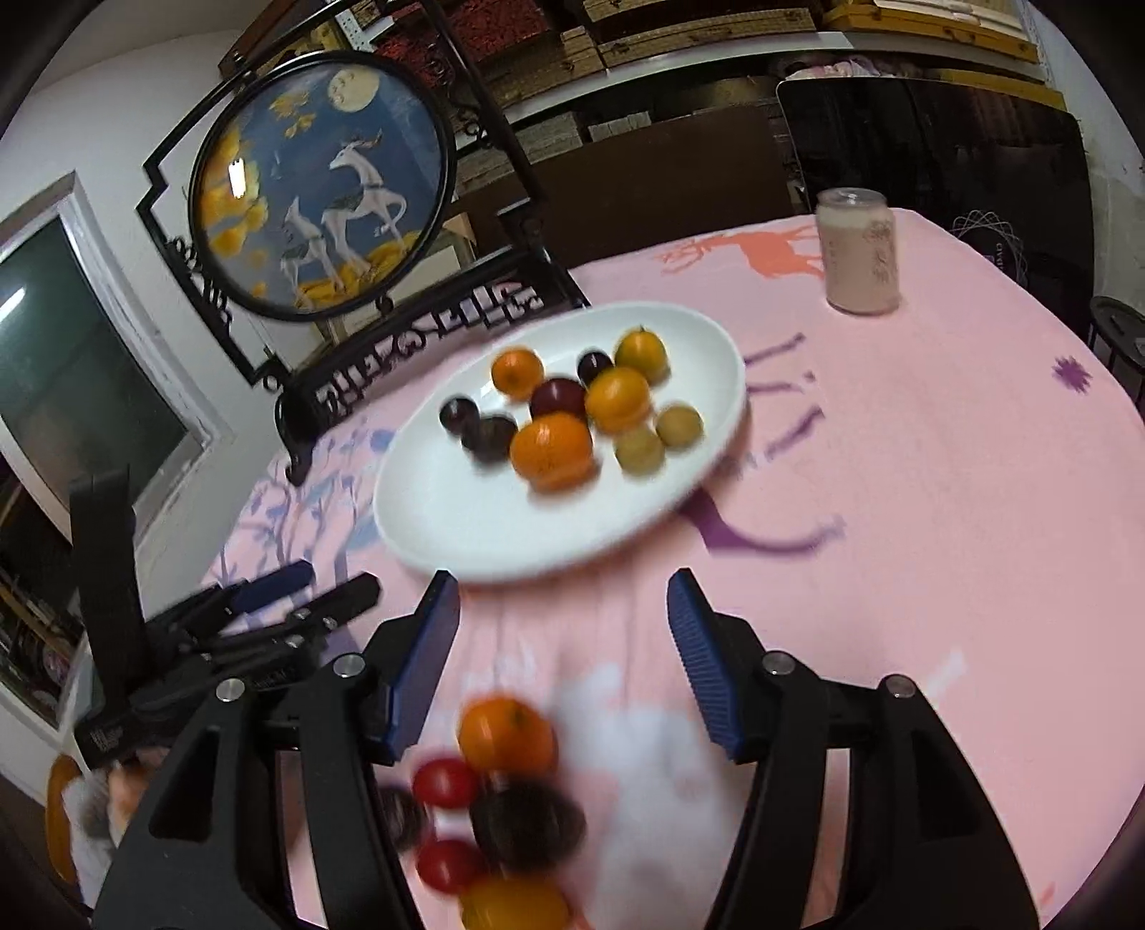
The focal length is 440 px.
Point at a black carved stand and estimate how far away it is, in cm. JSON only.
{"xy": [519, 282], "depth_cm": 44.3}
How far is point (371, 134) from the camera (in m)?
0.312
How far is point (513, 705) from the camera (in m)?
0.151
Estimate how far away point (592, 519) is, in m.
0.231
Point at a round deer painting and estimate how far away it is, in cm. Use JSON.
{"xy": [320, 179], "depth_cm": 32.3}
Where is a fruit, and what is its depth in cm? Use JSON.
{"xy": [550, 453], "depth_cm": 22.9}
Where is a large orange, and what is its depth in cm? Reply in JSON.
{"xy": [617, 401], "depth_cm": 25.5}
